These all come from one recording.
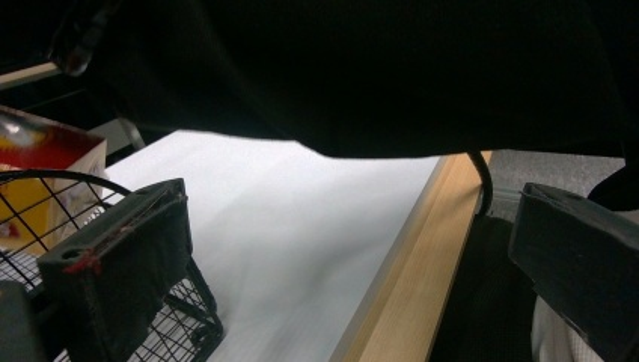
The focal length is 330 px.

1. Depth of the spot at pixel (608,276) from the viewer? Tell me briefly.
Roughly 6.6 cm.
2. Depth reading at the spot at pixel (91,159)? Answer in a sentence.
I'd say 18.5 cm.
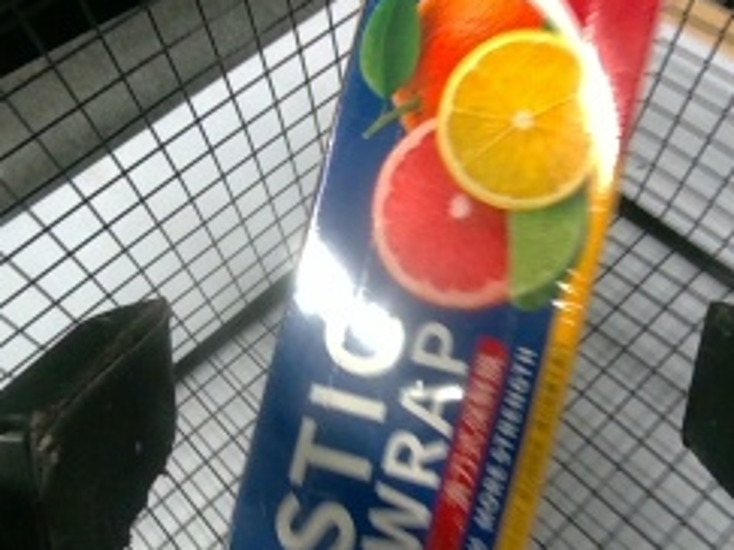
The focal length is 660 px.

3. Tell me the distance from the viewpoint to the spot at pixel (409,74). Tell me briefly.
Somewhere near 12.0 cm.
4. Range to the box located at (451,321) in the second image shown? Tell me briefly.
Somewhere near 11.3 cm.
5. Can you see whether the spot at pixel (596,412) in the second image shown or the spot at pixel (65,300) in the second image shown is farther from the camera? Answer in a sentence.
The spot at pixel (65,300) in the second image shown is deeper.
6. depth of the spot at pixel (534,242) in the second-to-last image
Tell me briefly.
Estimated at 8.3 cm.
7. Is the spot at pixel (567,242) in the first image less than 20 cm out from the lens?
yes
